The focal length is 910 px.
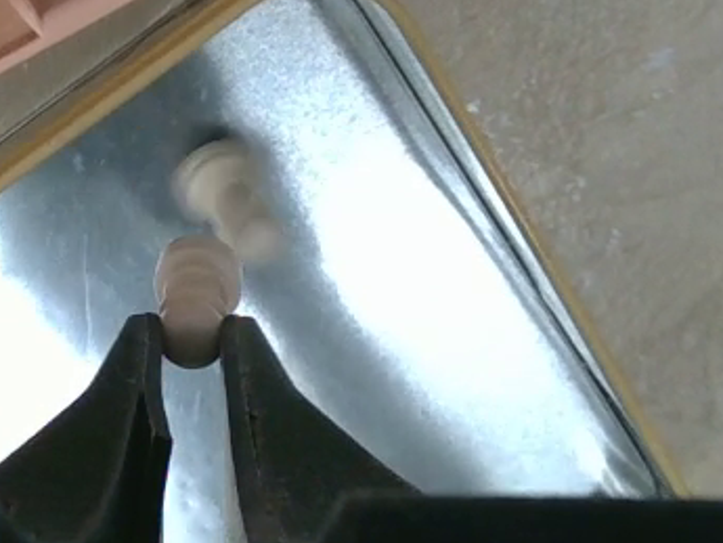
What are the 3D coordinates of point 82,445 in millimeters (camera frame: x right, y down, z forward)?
(-28, 17, 87)

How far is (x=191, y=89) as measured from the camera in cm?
19.7

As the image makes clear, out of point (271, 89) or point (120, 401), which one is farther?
point (271, 89)

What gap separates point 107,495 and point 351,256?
5.77 inches

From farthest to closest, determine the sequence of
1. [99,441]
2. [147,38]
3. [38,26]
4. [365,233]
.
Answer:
[365,233] > [147,38] > [38,26] > [99,441]

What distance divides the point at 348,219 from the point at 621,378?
81mm

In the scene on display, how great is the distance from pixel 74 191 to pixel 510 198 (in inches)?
3.97

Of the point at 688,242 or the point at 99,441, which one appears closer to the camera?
the point at 99,441

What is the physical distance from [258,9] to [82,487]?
5.49 inches

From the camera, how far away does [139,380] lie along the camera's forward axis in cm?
10.7

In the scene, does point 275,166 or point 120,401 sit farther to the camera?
point 275,166

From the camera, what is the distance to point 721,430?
0.255 m

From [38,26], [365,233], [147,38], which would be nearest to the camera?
[38,26]

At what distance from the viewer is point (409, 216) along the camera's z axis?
0.218m

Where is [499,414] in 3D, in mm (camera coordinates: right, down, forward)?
(34, 36, 241)

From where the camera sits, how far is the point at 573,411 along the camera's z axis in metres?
0.245

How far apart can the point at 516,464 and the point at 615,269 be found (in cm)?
5.6

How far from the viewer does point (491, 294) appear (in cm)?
22.9

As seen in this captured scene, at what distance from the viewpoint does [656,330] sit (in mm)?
241

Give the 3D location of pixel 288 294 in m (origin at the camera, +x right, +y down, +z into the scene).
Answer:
(-0.018, 0.005, 0.219)

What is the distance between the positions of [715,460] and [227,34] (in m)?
0.169

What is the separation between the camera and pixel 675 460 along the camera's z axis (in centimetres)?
25.6

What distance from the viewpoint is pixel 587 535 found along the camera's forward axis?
0.116 feet
